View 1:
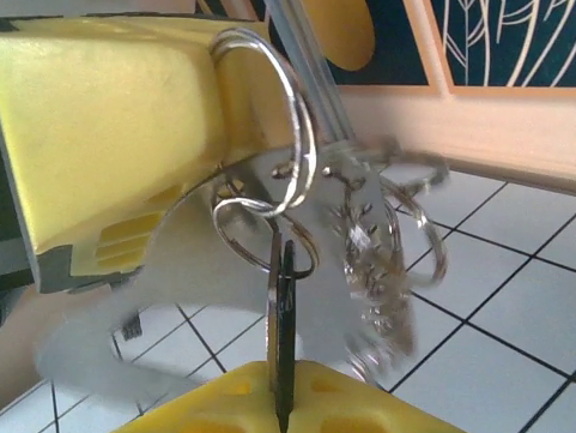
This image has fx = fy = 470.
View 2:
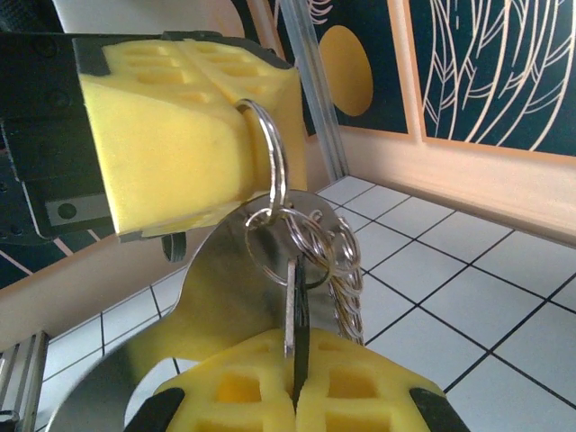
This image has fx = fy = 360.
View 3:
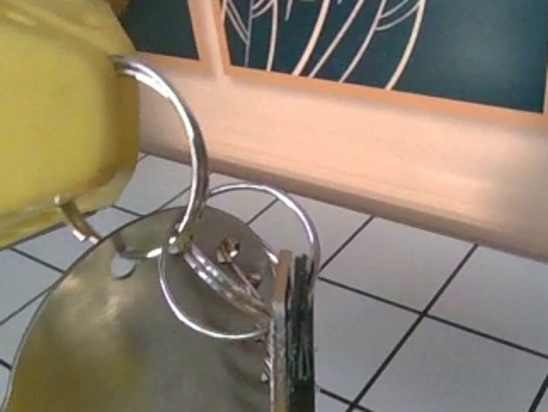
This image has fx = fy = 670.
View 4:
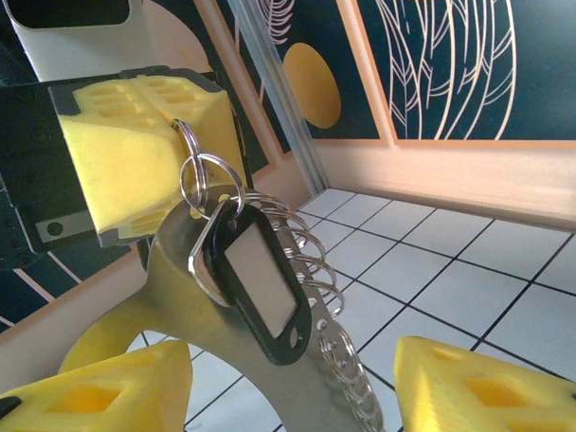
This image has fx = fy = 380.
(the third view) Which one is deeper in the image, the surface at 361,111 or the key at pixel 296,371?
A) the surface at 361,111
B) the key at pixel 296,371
A)
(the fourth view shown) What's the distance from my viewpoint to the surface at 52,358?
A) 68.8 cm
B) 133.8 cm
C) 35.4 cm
A)
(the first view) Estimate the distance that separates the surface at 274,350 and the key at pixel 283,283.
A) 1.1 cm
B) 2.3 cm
A)
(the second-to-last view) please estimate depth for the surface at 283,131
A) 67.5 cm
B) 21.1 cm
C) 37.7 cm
A)
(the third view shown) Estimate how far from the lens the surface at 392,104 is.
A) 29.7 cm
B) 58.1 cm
B)
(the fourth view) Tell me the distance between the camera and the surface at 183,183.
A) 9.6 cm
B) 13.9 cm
A)
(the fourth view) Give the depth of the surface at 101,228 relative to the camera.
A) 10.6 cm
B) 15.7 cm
A)
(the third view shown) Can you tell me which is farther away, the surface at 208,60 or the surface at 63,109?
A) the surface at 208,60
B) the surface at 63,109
A)
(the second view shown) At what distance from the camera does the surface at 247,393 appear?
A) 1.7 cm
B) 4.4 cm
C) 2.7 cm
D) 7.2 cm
D)
